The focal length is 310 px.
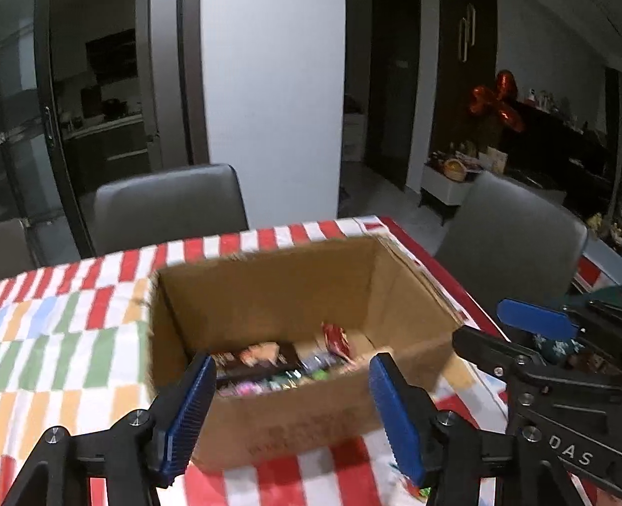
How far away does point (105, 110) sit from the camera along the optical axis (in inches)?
102.07

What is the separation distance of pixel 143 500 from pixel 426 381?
0.780 feet

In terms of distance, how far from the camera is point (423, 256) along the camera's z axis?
56.1cm

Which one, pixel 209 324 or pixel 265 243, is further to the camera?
pixel 265 243

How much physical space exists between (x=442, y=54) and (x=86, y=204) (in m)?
3.566

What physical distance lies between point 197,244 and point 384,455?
494 millimetres

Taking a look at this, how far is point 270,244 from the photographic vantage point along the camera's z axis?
583mm

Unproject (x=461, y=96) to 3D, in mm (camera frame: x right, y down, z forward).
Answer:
(1264, -1328, 2097)

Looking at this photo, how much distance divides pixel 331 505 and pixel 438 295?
0.707 feet

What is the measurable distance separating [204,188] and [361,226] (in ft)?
1.203

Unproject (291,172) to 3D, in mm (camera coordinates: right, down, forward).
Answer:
(-85, -372, 1378)

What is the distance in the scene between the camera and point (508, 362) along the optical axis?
111 millimetres

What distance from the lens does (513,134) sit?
2.155 m

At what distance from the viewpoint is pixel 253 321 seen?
324 mm

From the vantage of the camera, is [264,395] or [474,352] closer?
[474,352]

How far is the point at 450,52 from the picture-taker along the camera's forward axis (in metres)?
1.870

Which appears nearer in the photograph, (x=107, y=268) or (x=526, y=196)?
(x=107, y=268)

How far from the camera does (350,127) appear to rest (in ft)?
10.818

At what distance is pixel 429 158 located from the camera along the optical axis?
2.357 meters

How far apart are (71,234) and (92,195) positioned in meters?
1.859

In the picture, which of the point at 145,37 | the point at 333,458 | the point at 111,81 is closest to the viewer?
the point at 333,458

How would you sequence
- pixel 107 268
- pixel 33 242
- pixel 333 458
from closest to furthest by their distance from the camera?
pixel 333 458, pixel 107 268, pixel 33 242

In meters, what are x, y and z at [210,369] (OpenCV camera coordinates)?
(-0.038, 0.043, 0.105)
